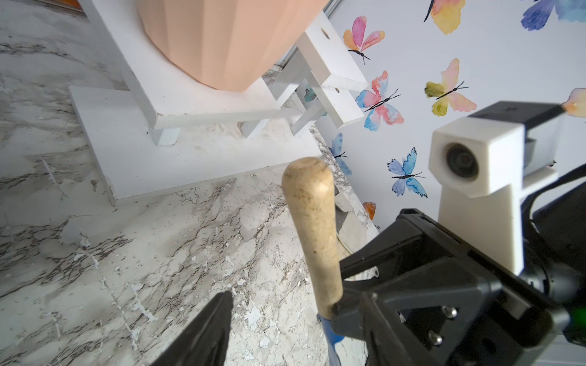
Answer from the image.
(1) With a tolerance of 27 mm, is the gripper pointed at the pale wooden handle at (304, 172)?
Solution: no
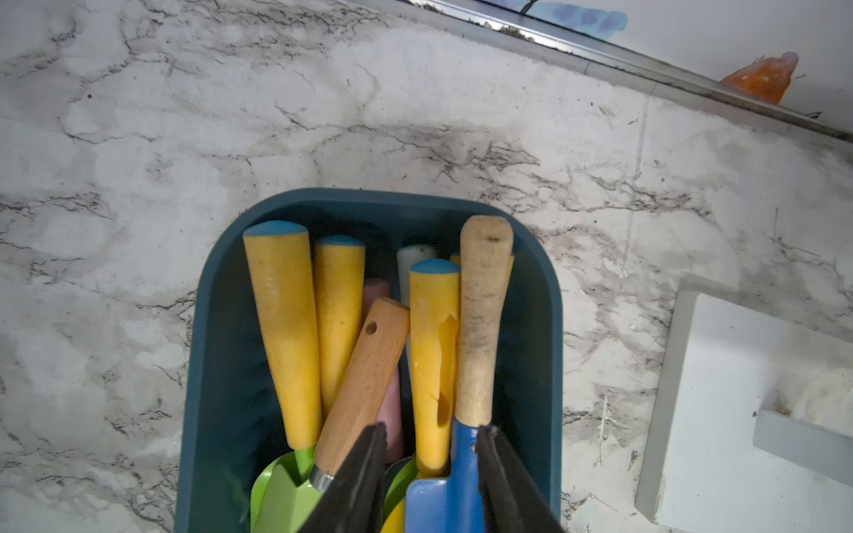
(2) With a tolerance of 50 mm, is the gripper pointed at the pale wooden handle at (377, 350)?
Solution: yes
